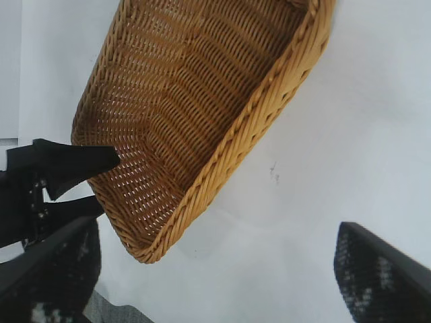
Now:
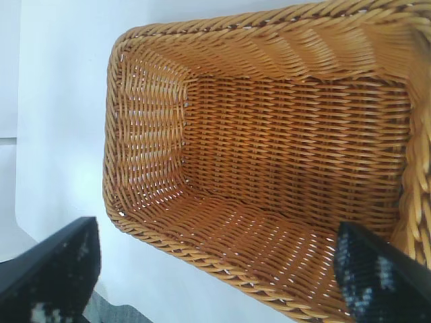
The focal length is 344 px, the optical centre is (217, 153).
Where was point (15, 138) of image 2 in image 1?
[16, 139]
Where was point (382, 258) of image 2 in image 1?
on the gripper
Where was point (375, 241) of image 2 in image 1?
on the gripper
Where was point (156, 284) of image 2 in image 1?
[157, 284]
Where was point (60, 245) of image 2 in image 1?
on the gripper
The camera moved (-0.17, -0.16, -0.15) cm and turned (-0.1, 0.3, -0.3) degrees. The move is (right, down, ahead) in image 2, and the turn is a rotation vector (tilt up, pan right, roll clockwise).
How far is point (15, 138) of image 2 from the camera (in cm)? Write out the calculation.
Same point in image 1: (16, 139)
Lens distortion: small
Corrected for the turn = (16, 139) rotated by (0.1, -0.3, 0.3) degrees = (14, 137)
Parallax in x = 14 − 15 = -1 px, too small to triangulate
Depth by eye ≈ 64.1 cm
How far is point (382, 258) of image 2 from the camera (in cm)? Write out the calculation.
Same point in image 1: it moves with the camera, so can't triangulate
Depth by eye ≈ 9.3 cm
